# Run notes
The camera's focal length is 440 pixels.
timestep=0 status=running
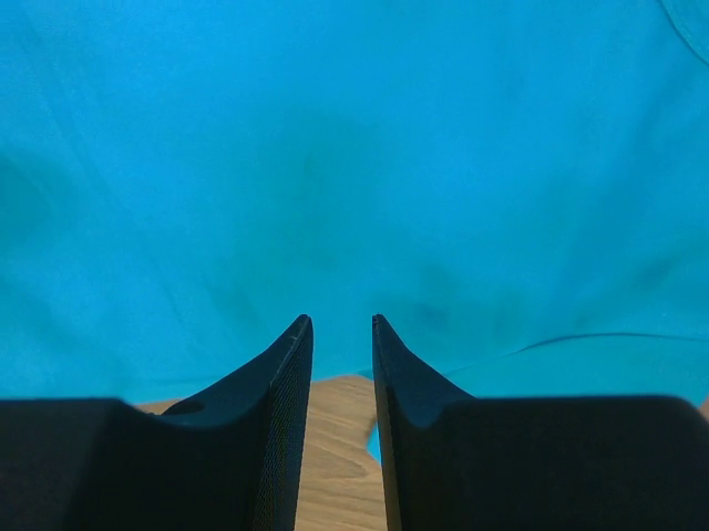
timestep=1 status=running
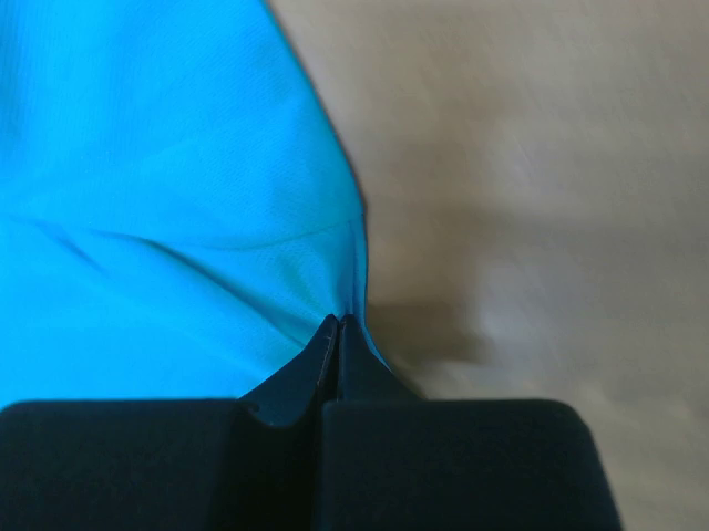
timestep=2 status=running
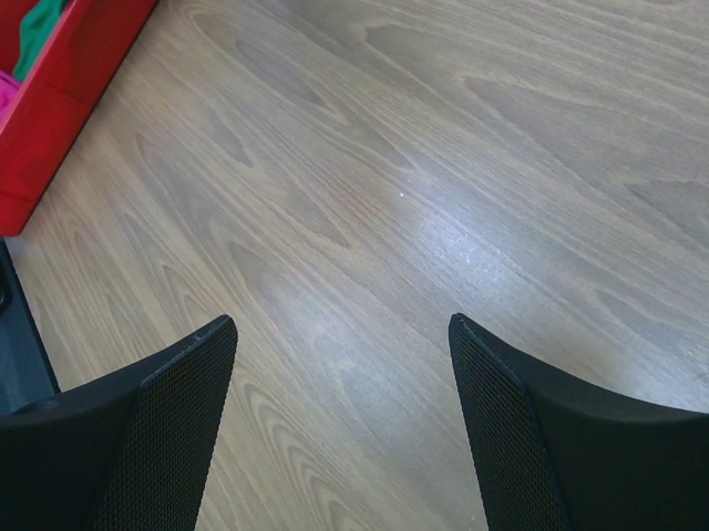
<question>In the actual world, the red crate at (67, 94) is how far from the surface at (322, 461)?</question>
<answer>Approx. 51.3 cm.</answer>
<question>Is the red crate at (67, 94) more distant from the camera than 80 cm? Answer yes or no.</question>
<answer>No.</answer>
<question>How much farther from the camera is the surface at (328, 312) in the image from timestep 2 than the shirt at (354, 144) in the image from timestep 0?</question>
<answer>11.7 cm.</answer>
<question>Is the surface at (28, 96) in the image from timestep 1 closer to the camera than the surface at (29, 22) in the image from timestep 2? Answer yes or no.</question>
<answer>Yes.</answer>
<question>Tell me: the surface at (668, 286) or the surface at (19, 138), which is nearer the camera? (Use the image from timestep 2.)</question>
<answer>The surface at (668, 286).</answer>
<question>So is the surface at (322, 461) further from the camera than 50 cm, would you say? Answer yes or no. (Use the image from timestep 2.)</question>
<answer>No.</answer>
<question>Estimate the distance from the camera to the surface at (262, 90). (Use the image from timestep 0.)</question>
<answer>Approx. 19.8 cm.</answer>
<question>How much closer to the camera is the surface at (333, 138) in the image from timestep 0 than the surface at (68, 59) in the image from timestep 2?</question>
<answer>28.9 cm.</answer>
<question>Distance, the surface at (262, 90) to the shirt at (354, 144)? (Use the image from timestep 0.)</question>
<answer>Approx. 4.8 cm.</answer>
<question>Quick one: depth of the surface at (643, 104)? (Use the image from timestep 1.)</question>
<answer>Approx. 11.4 cm.</answer>
